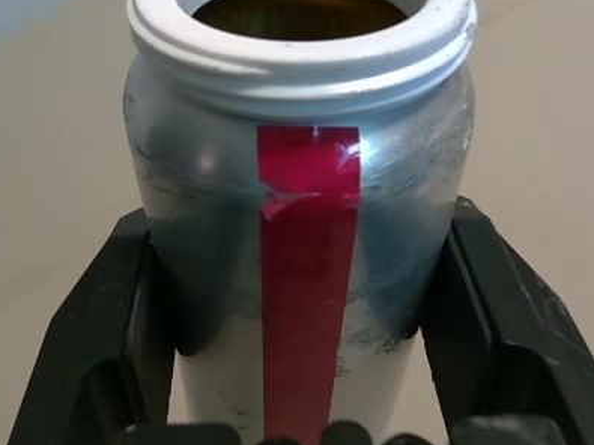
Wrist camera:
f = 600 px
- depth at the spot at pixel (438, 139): 7.8 centimeters.
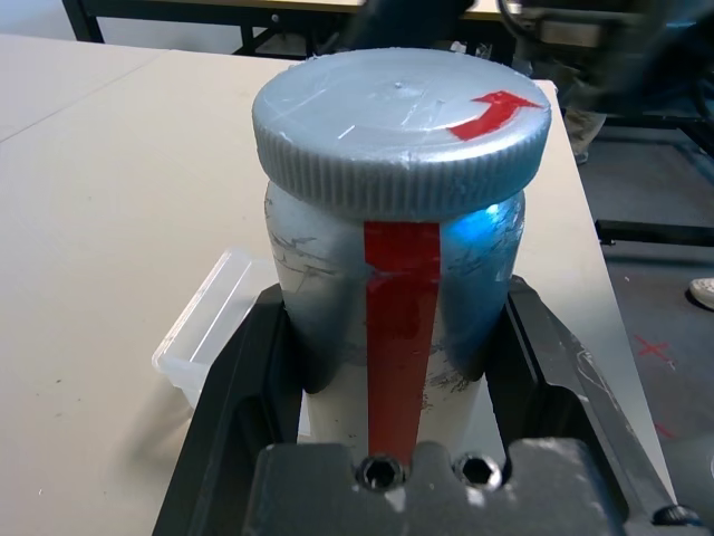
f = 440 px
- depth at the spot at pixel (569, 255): 34.0 centimeters.
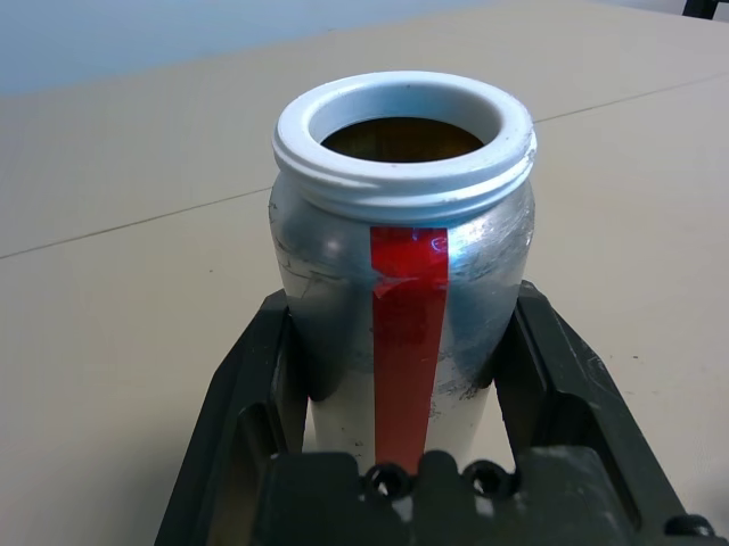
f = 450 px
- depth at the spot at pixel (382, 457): 10.7 centimeters.
